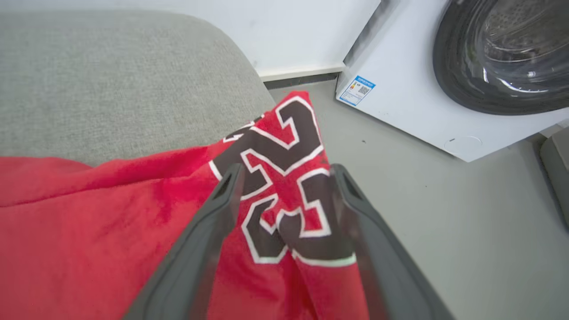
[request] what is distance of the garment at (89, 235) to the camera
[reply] roughly 10.6 cm
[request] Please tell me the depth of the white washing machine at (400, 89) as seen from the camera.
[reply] roughly 69.9 cm
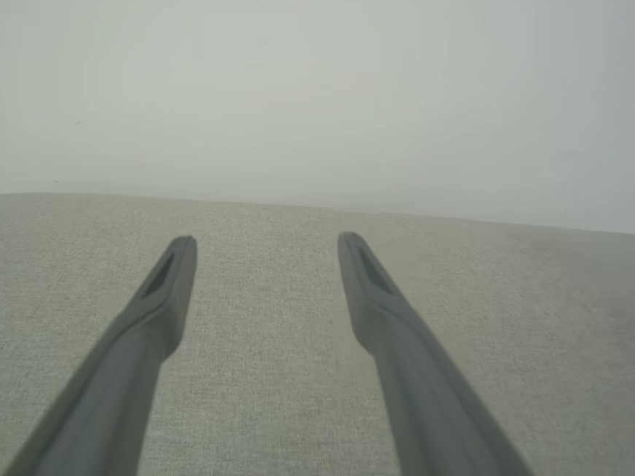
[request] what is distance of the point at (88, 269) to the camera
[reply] roughly 30.2 cm
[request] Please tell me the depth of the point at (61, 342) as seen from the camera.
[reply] roughly 23.6 cm
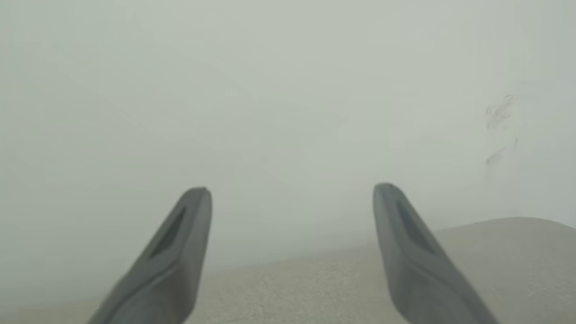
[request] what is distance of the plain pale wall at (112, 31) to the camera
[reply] roughly 42.7 cm
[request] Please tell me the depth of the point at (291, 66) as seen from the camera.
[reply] roughly 51.9 cm
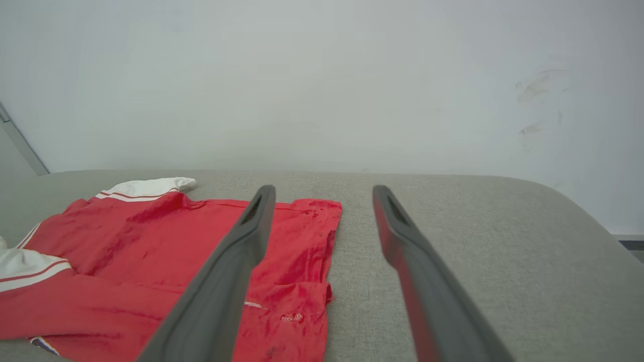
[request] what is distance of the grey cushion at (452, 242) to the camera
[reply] roughly 28.6 cm
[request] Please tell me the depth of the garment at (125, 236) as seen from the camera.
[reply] roughly 30.3 cm
